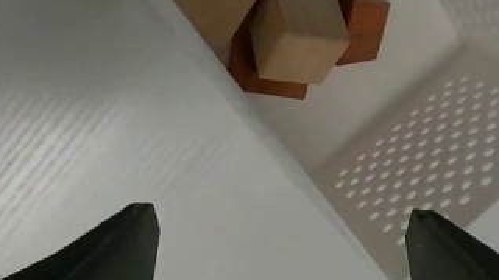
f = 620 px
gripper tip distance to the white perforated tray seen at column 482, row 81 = 194 mm
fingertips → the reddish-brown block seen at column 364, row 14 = 168 mm
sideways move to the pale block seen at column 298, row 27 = right: 8 mm
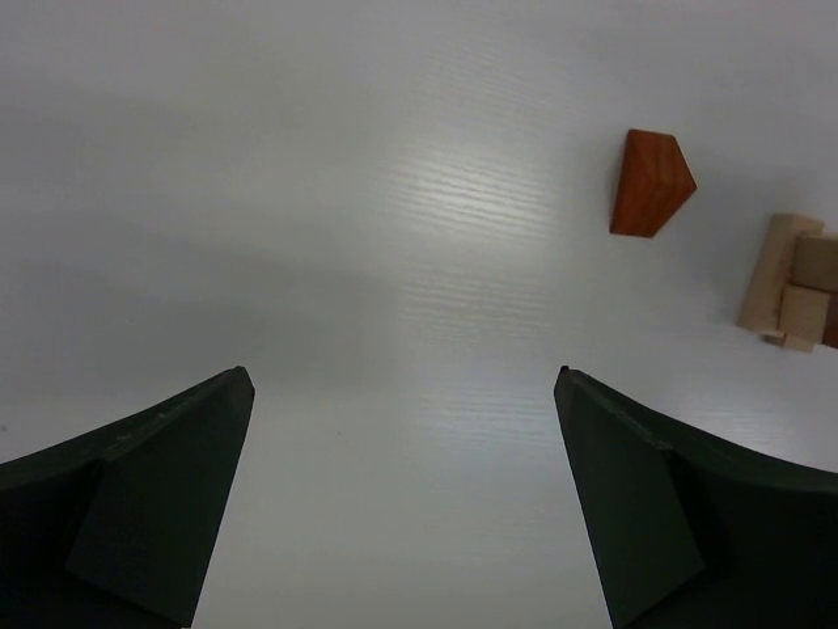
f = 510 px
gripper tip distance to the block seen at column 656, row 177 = 197 mm
